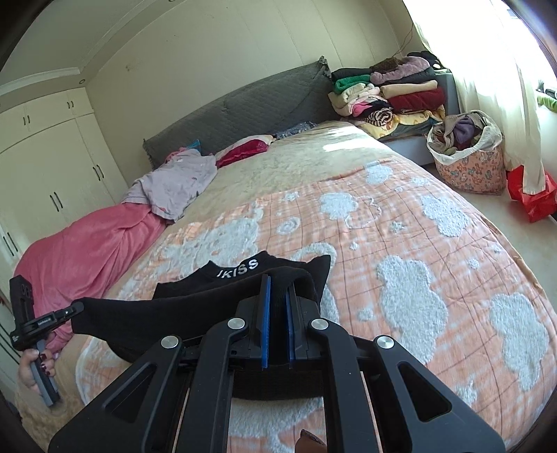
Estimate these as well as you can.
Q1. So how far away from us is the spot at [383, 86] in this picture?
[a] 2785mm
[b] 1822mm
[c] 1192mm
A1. c

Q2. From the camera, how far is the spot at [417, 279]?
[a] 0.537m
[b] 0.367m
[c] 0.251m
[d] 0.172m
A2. c

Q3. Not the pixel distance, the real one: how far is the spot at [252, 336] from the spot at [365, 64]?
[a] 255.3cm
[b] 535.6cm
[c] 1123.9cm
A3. a

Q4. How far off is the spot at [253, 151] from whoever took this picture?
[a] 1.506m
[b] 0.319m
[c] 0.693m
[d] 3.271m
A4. a

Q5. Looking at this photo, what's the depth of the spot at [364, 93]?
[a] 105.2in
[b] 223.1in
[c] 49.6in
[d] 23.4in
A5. c

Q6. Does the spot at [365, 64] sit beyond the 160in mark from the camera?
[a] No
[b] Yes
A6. a

